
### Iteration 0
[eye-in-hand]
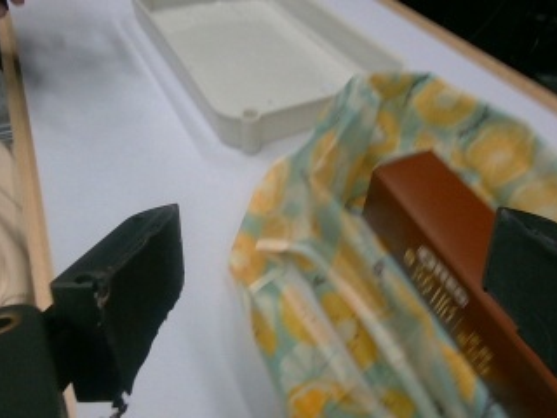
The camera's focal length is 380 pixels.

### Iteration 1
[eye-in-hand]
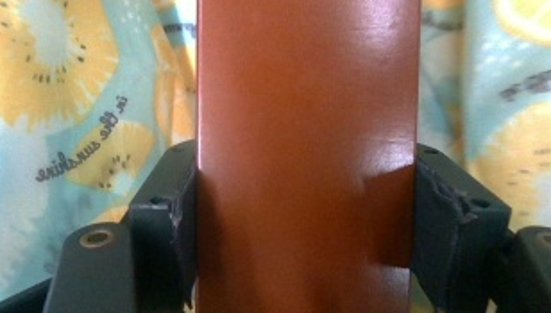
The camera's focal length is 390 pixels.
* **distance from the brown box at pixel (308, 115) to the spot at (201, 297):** 4.4 cm
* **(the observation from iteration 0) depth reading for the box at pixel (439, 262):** 20.9 cm
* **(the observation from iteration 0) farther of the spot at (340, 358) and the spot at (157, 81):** the spot at (157, 81)
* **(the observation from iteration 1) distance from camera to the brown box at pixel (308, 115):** 8.0 cm
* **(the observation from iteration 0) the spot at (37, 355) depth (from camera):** 5.4 cm
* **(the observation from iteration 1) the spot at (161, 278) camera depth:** 6.9 cm
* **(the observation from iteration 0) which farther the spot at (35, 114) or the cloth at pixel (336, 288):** the spot at (35, 114)
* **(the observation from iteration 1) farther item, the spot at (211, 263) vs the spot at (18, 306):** the spot at (211, 263)
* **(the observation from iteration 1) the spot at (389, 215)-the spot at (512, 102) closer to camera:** the spot at (389, 215)
